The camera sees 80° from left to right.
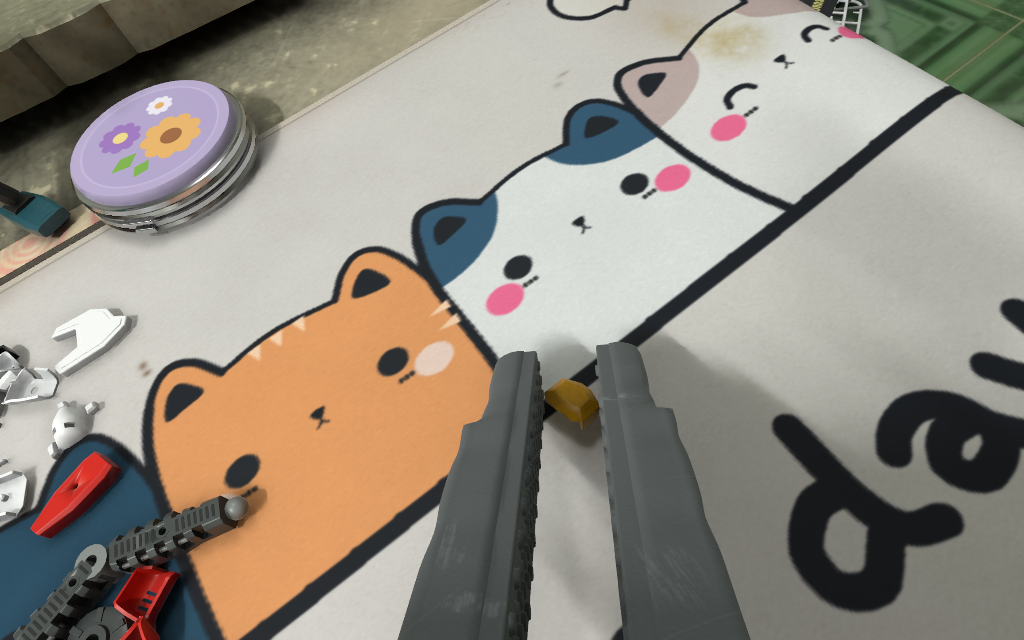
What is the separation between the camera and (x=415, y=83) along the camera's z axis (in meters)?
0.26

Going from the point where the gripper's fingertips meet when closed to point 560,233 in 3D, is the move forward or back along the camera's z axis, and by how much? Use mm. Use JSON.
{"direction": "forward", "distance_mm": 42}

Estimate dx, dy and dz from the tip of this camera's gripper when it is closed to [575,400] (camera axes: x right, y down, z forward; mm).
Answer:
(1, 6, -4)

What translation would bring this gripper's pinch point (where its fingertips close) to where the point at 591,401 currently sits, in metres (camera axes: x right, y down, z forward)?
(0.006, 0.007, -0.004)

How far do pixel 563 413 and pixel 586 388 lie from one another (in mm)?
10

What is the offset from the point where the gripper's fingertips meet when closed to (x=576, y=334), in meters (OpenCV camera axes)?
(0.004, -0.011, 0.020)

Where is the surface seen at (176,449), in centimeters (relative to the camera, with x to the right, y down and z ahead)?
(-10.3, 4.0, 18.8)

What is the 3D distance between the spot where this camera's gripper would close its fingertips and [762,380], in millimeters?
54

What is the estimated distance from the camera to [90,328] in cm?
21.4

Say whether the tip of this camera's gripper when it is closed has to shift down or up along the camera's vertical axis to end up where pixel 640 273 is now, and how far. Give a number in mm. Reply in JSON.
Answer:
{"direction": "up", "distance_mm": 30}

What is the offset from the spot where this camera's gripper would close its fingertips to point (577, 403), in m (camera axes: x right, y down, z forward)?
(0.002, 0.007, -0.004)

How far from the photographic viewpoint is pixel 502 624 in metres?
0.08

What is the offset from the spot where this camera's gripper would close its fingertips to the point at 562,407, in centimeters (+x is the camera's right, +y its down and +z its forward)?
(-0.2, 0.8, -0.3)

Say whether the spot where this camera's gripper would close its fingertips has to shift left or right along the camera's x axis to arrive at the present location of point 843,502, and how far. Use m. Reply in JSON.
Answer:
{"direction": "right", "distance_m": 0.066}

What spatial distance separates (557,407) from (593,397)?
0.033ft

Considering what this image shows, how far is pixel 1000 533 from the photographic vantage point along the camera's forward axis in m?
0.14

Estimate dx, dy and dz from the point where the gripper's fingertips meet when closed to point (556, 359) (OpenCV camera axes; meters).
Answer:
(-0.002, -0.003, 0.017)

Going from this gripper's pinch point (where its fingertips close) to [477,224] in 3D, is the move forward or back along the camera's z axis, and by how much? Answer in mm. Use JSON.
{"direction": "forward", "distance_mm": 49}

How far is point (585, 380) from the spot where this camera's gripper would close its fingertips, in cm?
1.4

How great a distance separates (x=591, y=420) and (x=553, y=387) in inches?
0.53
